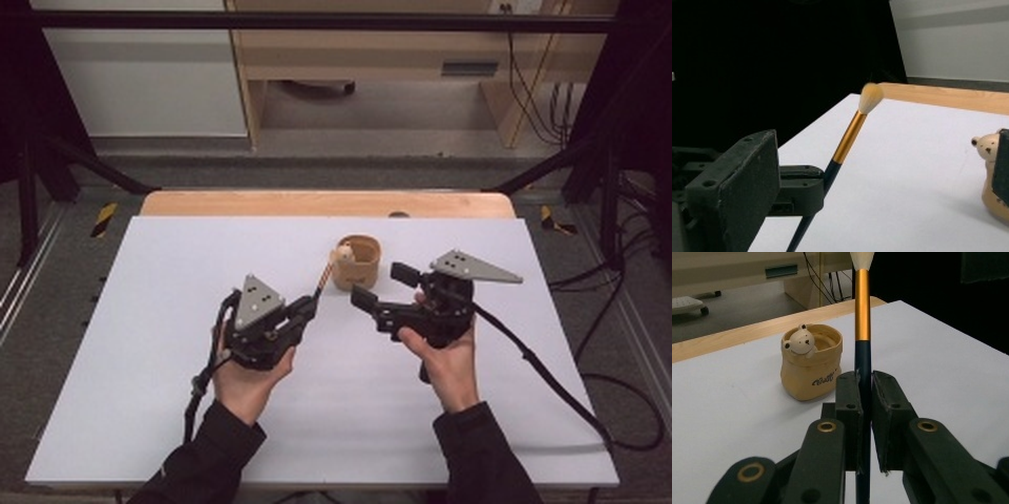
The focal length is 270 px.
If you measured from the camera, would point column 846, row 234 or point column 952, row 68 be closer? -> point column 846, row 234
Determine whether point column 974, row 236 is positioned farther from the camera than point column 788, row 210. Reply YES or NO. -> YES
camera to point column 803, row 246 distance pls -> about 34.5 cm
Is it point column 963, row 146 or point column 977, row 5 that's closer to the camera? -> point column 963, row 146
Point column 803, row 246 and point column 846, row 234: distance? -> about 5.9 cm
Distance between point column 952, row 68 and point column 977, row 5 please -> about 39.7 cm
